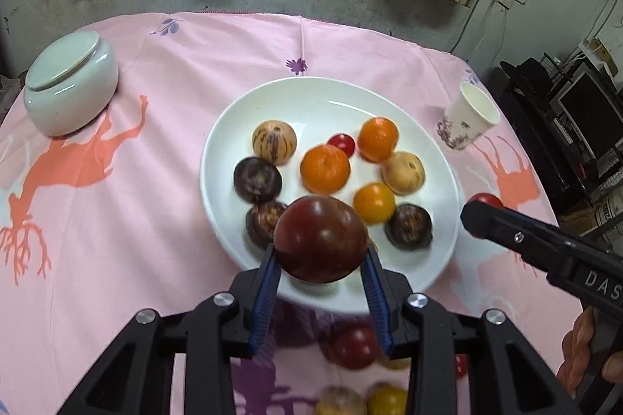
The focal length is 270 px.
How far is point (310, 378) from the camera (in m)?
0.167
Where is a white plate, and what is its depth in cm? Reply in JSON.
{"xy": [233, 124], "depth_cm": 24.5}
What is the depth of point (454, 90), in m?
0.430
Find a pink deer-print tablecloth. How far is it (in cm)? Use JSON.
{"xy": [103, 232], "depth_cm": 17.5}
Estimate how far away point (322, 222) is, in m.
0.100
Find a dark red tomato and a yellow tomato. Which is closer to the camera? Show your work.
Dark red tomato: pixel (321, 238), depth ≈ 9.7 cm
Yellow tomato: pixel (374, 202), depth ≈ 22.4 cm
Depths: 9.7 < 22.4
Closer: dark red tomato
